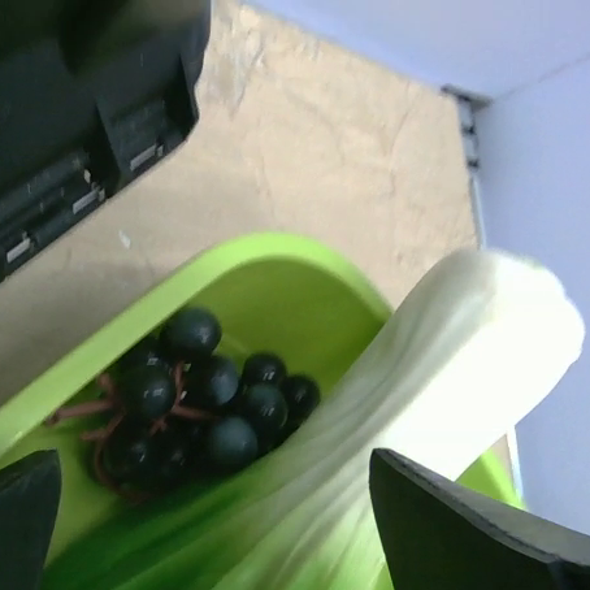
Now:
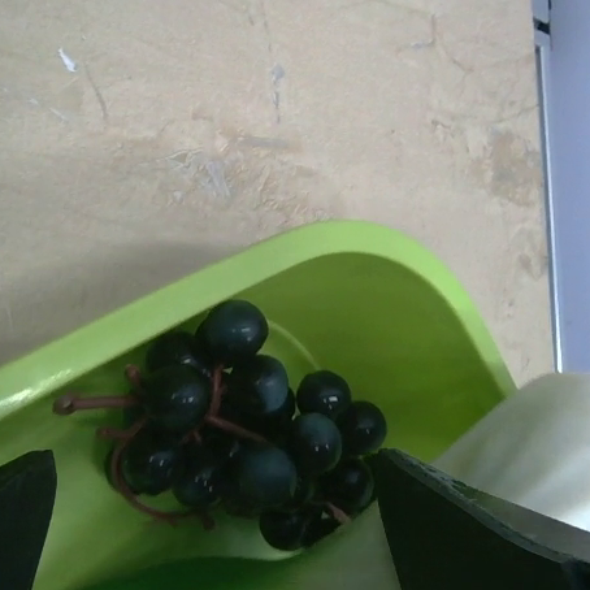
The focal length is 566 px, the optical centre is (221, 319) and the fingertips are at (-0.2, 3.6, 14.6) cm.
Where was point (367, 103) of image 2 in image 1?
[345, 246]
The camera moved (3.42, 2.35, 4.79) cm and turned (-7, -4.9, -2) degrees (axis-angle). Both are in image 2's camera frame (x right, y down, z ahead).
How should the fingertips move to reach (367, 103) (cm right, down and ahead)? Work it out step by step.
In image 1: (345, 246)
Lens distortion: small
Corrected for the turn = (345, 246) rotated by (7, 4.9, 2) degrees = (404, 177)
Shift in y = 177 - 103 = 74 px
Pixels from centre = 177 - 319 = -142 px
Depth = (focal length · move down - pixels from centre · move ahead) / shift = (566 · 2.35 - (-142) · 4.79) / 74 = (1330.1 - (-680.18)) / 74 = 2010.28 / 74 = 27.2 cm
Right of the camera = (x - centre x) · depth / focal length = (367 - 221) · 27.2 / 566 = 7.0 cm
Down from the camera = (y - centre y) · depth / focal length = (103 - 319) · 27.2 / 566 = -10.4 cm
Offset = (right, down, depth) - fingertips = (7.0, -10.4, 27.2) - (-0.2, 3.6, 14.6) = (7.2, -14.0, 12.6) cm
Would the fingertips close on that exact spot? no
